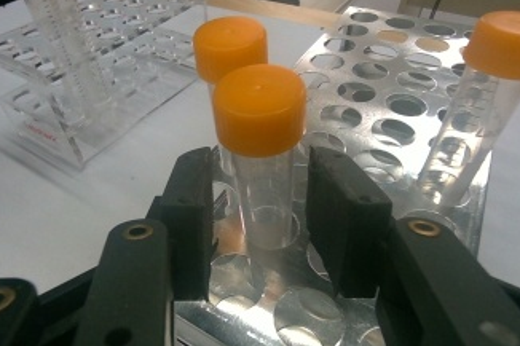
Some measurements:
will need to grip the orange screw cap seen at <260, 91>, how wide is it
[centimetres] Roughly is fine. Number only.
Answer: 2
